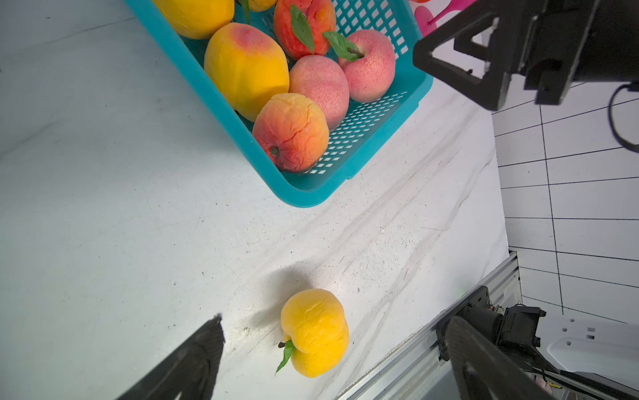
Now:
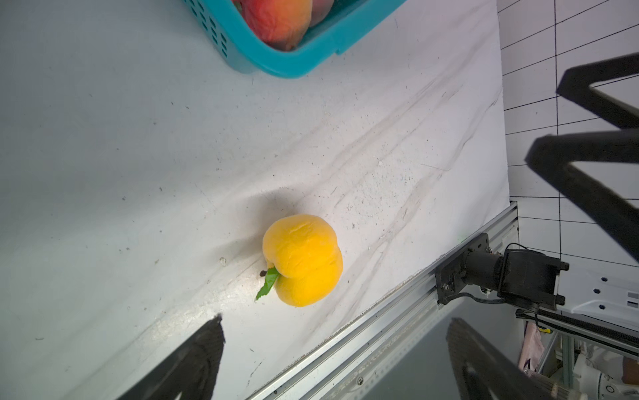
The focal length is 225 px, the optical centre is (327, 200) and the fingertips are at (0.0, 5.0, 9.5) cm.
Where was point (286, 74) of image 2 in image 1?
[308, 205]
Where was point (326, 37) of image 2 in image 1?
[340, 169]
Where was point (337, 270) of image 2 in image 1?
[344, 343]
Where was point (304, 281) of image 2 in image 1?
[316, 356]
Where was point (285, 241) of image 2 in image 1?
[302, 321]
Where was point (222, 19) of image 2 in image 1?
[263, 175]
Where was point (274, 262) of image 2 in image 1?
[291, 336]
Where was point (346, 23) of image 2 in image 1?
[356, 154]
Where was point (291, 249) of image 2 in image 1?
[306, 328]
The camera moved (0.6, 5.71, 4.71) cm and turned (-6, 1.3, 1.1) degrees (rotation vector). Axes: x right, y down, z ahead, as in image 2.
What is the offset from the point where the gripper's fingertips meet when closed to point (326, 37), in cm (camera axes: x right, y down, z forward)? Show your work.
Match in image 1: (340, 169)
Lens distortion: small
Corrected for the turn = (340, 169) rotated by (6, -1.3, -1.1) degrees = (334, 144)
Disparity in y = 144 − 37 = 107 px
Pixels from centre = 144 − 200 = -56 px
Depth = (focal length × move down − pixels from centre × move ahead) / disparity = (225 × 5.71 − (-56) × 4.71) / 107 = (1284.75 − (-263.76)) / 107 = 1548.51 / 107 = 14.5 cm
Right of the camera ≈ 0.0 cm
Down from the camera ≈ -9.9 cm
Offset = (right, down, depth) − fingertips = (0.0, -9.9, 14.5) − (0.0, 5.0, 9.5) = (0.0, -14.9, 5.0) cm
Between the fingers? no
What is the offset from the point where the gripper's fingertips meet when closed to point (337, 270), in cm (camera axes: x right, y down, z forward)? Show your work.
Match in image 1: (344, 343)
Lens distortion: small, but non-square pixels can throw off triangulation
Estimated depth ≈ 20.4 cm
Right of the camera ≈ 0.9 cm
Down from the camera ≈ 6.0 cm
Offset = (right, down, depth) − fingertips = (0.9, 6.0, 20.4) − (0.0, 5.0, 9.5) = (0.9, 1.0, 10.9) cm
Between the fingers? no
